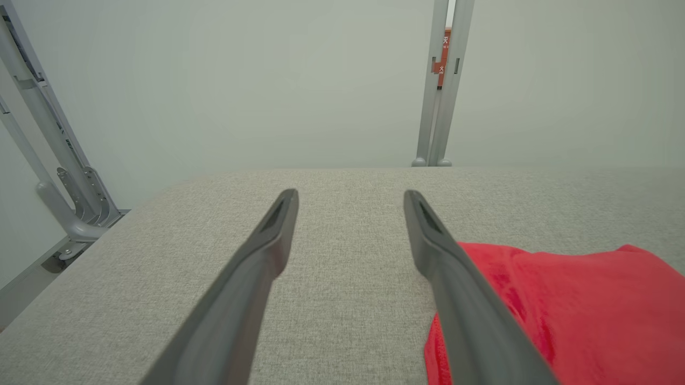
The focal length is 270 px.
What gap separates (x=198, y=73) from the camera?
2.069ft

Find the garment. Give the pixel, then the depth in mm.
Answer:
(579, 311), 167 mm

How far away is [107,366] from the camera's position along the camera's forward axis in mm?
189

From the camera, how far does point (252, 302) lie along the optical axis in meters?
0.067

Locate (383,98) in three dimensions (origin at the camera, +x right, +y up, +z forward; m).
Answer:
(0.102, 0.238, 0.656)

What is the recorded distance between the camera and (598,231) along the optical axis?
0.279 m

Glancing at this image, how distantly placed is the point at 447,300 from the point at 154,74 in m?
0.815

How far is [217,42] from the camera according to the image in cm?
59.4

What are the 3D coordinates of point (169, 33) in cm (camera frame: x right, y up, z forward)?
(-40.0, 36.8, 58.4)

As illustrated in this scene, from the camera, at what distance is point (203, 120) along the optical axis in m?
0.696

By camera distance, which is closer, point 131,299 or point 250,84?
point 131,299

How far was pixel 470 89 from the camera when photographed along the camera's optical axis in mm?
629

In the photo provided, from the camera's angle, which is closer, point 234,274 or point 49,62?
point 234,274

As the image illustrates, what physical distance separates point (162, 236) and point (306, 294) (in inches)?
7.93

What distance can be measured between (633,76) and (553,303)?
782 millimetres

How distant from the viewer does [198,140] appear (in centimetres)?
72.7

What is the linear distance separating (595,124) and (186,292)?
94.3 cm

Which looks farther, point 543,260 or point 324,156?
point 324,156
